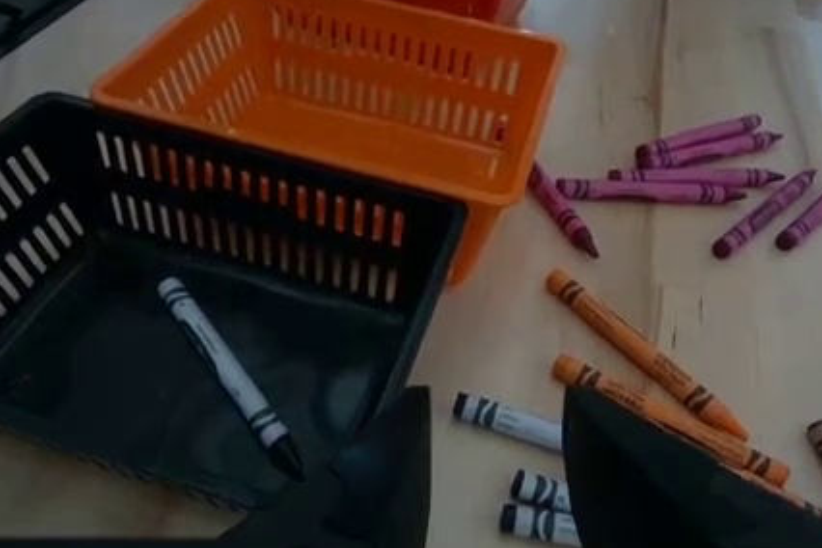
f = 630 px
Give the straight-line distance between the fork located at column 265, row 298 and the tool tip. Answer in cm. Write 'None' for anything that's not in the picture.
None
Point to a black tray, then give the depth in cm. Write 'None' for anything that's not in the picture.
column 107, row 267, 23.3 cm
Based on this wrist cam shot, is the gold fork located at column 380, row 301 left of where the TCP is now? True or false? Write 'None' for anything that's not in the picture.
None
